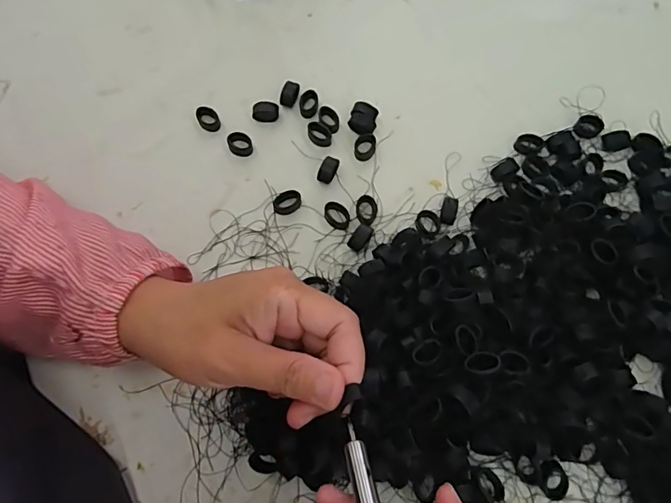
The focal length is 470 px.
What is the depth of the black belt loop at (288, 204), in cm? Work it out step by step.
Endpoints: (272, 202), (301, 202)
Physical size: about 2.2 cm
Apparent size = 301 - 272 = 29 px
Depth = focal length * physical size / apparent size = 470 * 2.2 / 29 = 35.7 cm
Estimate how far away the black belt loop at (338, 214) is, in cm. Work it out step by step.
Endpoints: (337, 202), (337, 229)
Physical size: about 2.0 cm
Apparent size = 229 - 202 = 27 px
Depth = focal length * physical size / apparent size = 470 * 2.0 / 27 = 34.8 cm
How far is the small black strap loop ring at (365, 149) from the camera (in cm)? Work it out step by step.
Endpoints: (365, 134), (365, 161)
Physical size: about 2.1 cm
Apparent size = 161 - 134 = 27 px
Depth = focal length * physical size / apparent size = 470 * 2.1 / 27 = 36.6 cm
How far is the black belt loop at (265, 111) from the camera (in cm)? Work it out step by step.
Endpoints: (252, 111), (279, 111)
Physical size: about 2.1 cm
Apparent size = 279 - 252 = 27 px
Depth = focal length * physical size / apparent size = 470 * 2.1 / 27 = 36.6 cm
